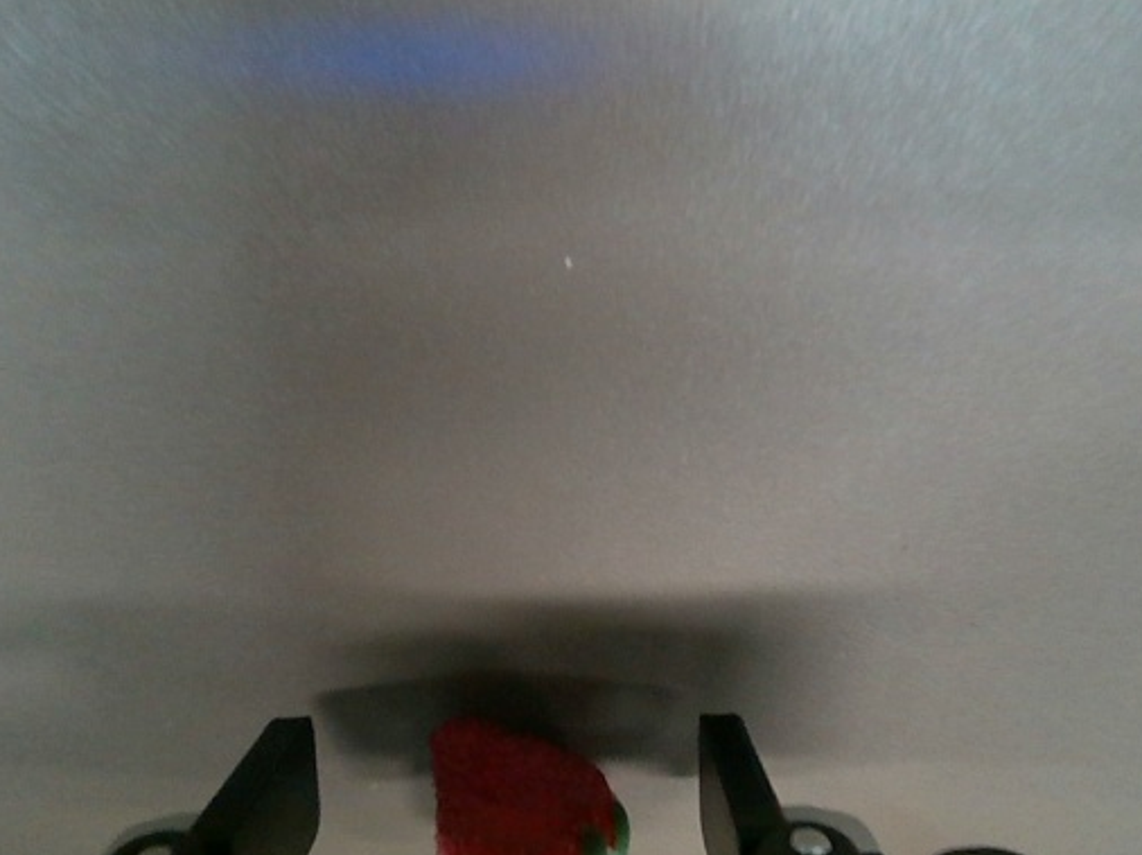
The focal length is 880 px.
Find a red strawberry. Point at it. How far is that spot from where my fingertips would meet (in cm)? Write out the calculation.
Where the fingertips would meet: at (507, 750), depth ≈ 16.4 cm
Red strawberry: at (531, 817), depth ≈ 13.9 cm
Ahead = object depth − fingertip depth = 13.9 − 16.4 = -2.5 cm
Right of the fingertips ≈ 0.5 cm
Down from the fingertips ≈ 0.2 cm
Total distance = √(ahead² + right² + down²) = √((-2.5)² + 0.5² + 0.2²) = 2.6 cm
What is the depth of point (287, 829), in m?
0.138
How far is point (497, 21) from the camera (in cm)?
10.6
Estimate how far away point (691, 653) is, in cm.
14.6
